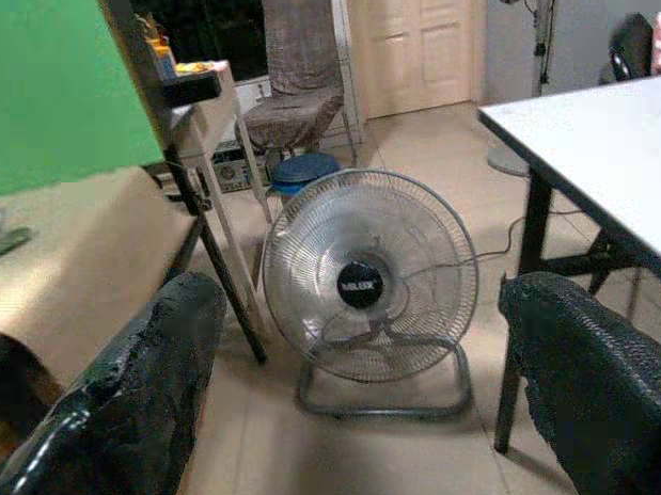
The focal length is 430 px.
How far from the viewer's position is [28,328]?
0.340m

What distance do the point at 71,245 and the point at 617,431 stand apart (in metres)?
0.469

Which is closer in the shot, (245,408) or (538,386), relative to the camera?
(538,386)

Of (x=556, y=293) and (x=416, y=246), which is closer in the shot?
(x=556, y=293)

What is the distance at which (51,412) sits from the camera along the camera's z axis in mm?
58

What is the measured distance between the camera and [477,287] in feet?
2.542

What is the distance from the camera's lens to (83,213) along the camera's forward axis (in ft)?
1.579

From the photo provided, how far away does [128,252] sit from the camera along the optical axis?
49.5cm

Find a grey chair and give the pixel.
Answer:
(298,92)

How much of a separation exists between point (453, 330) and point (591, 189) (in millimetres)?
486

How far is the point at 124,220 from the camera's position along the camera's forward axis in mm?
503

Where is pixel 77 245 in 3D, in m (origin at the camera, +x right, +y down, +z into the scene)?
(-0.249, -0.001, 0.427)

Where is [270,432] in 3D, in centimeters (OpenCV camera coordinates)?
(-12.9, 40.1, 93.6)

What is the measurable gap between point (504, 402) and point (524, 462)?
15.3cm

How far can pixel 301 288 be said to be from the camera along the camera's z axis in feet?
2.830

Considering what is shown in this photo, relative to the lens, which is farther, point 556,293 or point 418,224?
point 418,224

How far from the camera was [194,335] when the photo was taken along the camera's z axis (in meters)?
0.082

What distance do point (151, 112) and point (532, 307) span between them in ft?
1.844
